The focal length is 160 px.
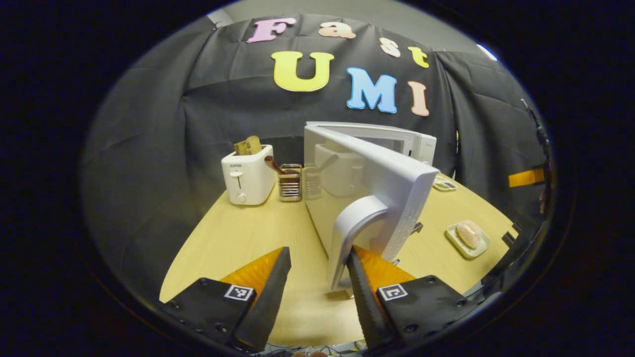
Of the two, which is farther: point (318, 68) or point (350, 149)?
point (318, 68)

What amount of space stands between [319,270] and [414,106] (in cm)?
122.9

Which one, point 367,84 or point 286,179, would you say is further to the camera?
point 367,84

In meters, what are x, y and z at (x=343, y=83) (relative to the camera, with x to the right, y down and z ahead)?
(0.147, -0.645, 0.741)

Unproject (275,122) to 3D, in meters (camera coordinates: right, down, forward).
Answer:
(-0.217, -0.350, 0.745)

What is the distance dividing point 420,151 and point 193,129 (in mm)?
1030

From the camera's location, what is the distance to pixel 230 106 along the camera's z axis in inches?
24.99

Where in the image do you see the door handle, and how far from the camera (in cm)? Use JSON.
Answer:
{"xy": [354, 225], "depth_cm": 11.0}

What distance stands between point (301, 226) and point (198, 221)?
2.384 feet

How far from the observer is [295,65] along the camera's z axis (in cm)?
63.4

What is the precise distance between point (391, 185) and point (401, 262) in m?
0.284

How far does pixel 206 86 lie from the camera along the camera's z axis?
0.528 m

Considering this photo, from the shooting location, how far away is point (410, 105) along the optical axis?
856 millimetres

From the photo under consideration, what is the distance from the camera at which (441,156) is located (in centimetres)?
100.6

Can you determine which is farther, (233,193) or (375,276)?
(233,193)

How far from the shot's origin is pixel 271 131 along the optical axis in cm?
75.8

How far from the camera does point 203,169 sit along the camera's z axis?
70.2 centimetres

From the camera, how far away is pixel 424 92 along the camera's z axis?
0.822 metres
